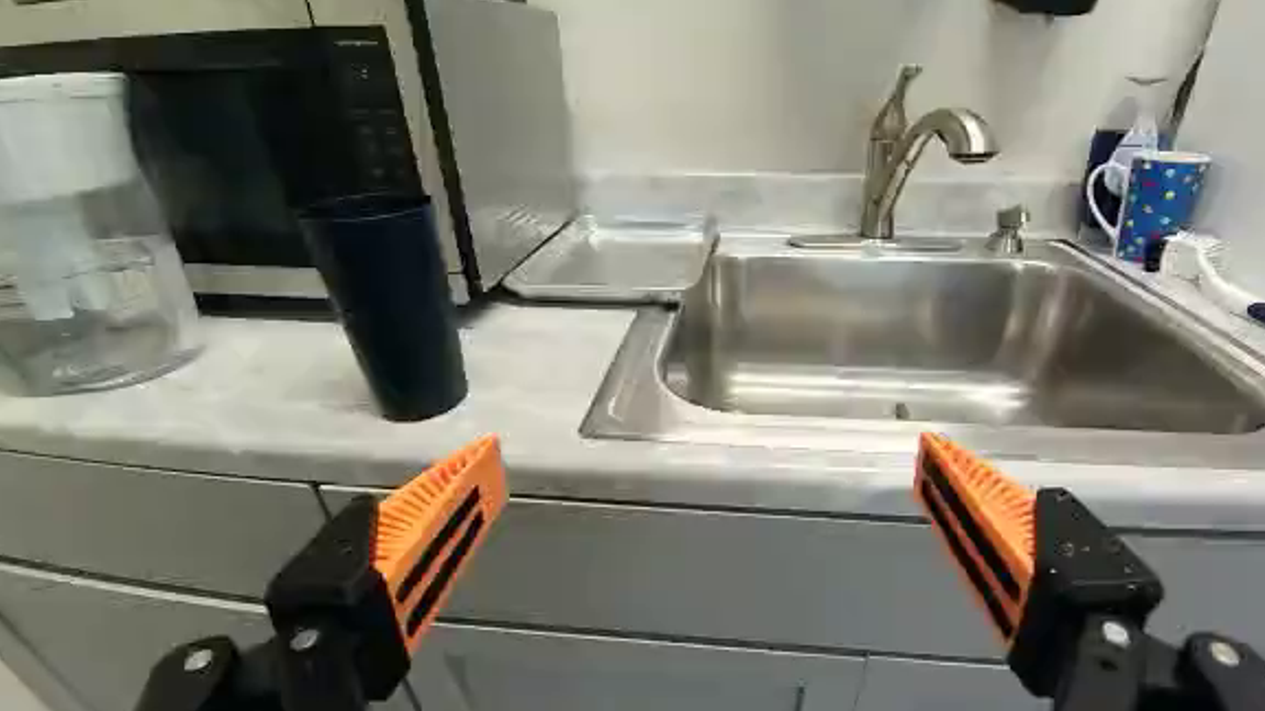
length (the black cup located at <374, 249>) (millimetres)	182
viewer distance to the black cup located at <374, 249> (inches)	14
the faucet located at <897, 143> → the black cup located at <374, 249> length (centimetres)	65
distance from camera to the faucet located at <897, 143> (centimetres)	73
